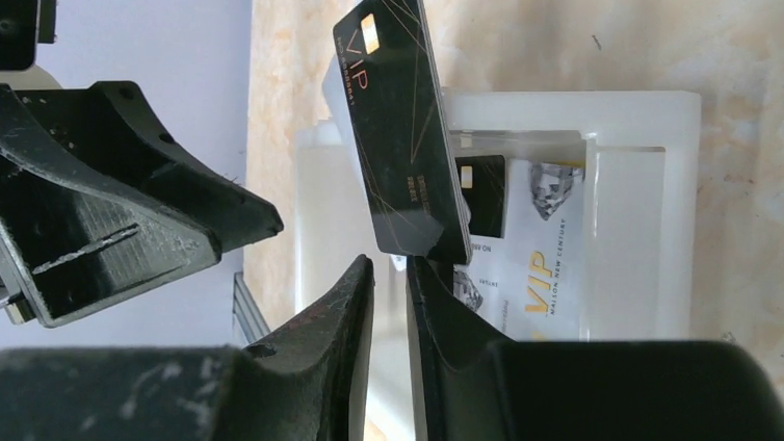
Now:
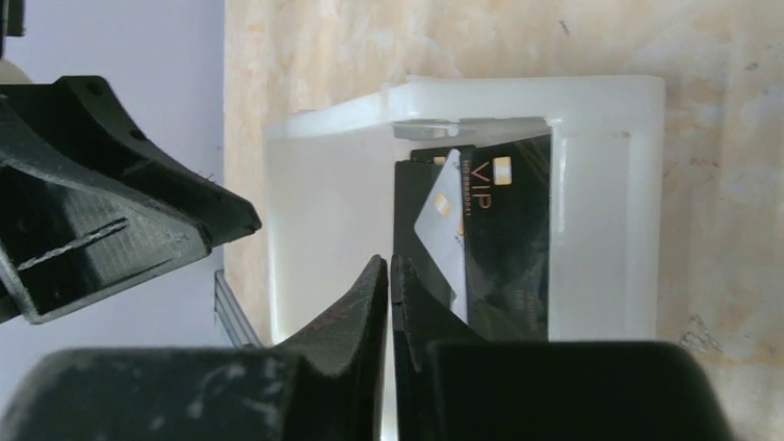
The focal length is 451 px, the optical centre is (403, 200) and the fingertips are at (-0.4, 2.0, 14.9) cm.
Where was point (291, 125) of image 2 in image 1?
[322, 131]
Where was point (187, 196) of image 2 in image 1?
[211, 198]
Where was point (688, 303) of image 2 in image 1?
[721, 320]
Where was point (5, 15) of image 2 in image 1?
[37, 22]
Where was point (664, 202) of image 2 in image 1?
[698, 217]
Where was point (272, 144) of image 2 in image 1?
[303, 149]
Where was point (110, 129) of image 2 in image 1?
[140, 132]
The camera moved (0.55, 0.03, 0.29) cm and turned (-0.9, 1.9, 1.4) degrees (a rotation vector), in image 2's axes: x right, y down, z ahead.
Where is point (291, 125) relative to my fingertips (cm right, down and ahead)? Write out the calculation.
In image 1: (322, 131)
Lens distortion: small
Without the rotation = (322, 131) rotated by (0.9, -1.9, -1.4) degrees = (304, 125)
Disparity in x = 304 − 291 = 13 px
Pixels from centre = 304 − 403 = -99 px
Depth = (focal length × move right − pixels from centre × move ahead) ÷ disparity = (451 × 0.55 − (-99) × 0.29) ÷ 13 = (248.05 − (-28.71)) ÷ 13 = 276.76 ÷ 13 = 21.3 cm
Right of the camera = (x − centre x) × depth ÷ focal length = (291 − 403) × 21.3 ÷ 451 = -5.3 cm
Down from the camera = (y − centre y) × depth ÷ focal length = (125 − 200) × 21.3 ÷ 451 = -3.5 cm
From the fingertips = (right, down, depth) − fingertips = (-5.3, -3.5, 21.3) − (-0.4, 2.0, 14.9) = (-4.9, -5.5, 6.4) cm
Between the fingers? no
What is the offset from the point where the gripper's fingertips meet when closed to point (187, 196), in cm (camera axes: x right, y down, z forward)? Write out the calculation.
In image 1: (211, 198)
Lens distortion: small
Without the rotation = (211, 198) rotated by (0.9, -1.9, -1.4) degrees = (193, 196)
Disparity in x = 193 − 187 = 6 px, too small to triangulate
Estimated depth ≈ 19.5 cm
Right of the camera = (x − centre x) × depth ÷ focal length = (187 − 403) × 19.5 ÷ 451 = -9.3 cm
Down from the camera = (y − centre y) × depth ÷ focal length = (196 − 200) × 19.5 ÷ 451 = -0.2 cm
From the fingertips = (right, down, depth) − fingertips = (-9.3, -0.2, 19.5) − (-0.4, 2.0, 14.9) = (-8.9, -2.2, 4.6) cm
Between the fingers? no
